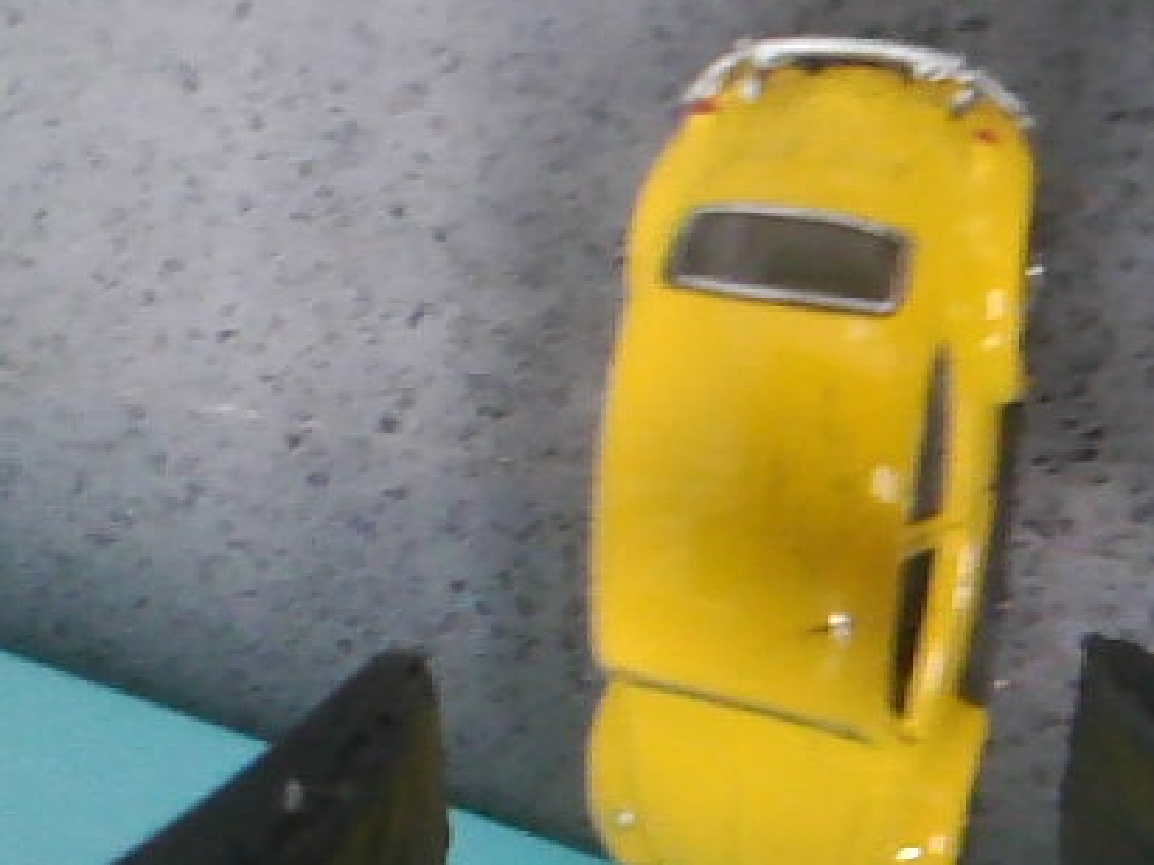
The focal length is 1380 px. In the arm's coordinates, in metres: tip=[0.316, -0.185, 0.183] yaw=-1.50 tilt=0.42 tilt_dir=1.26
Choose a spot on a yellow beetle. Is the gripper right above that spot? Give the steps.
Yellow beetle: at (815, 377)
Spot straight below the gripper: (823, 709)
Error right in the picture ≈ -0.003 m
Error up in the picture ≈ 0.034 m
Picture right, in the arm's axes = (cos(yaw), sin(yaw)) = (cos(-1.50), sin(-1.50)) = (0.071, -0.997)
Picture up, in the arm's axes = (-sin(yaw), cos(yaw)) = (0.997, 0.071)
Move = error right × picture right + error up × picture up = -0.003 × (0.071, -0.997) + 0.034 × (0.997, 0.071) = (0.034, 0.005) m
Goal = tip + move = (0.316, -0.185) + (0.034, 0.005) = (0.350, -0.180) m
Length of the move = √(0.034² + 0.005²) = 0.034 m
Lined up (within 0.02 m)? 0.034 ≥ 0.02, so no
